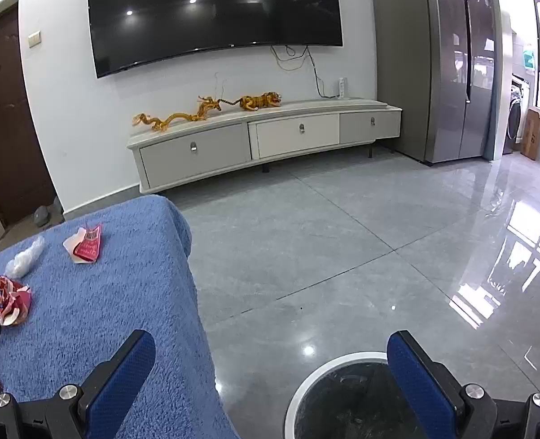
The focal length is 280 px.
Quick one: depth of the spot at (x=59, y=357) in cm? approx. 18.6 centimetres
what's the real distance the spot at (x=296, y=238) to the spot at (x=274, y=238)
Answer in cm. approx. 9.0 centimetres
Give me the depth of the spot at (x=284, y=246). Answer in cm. approx. 108.3 centimetres
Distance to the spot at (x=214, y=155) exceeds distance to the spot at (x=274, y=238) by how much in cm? approx. 31.1 centimetres
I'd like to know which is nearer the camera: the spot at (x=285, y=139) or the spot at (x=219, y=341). the spot at (x=219, y=341)
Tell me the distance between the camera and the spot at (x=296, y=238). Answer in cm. approx. 112.4 centimetres
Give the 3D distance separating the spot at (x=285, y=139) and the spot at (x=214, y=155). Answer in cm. approx. 42.5 centimetres
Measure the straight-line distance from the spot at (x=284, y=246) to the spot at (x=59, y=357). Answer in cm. approx. 93.5 centimetres
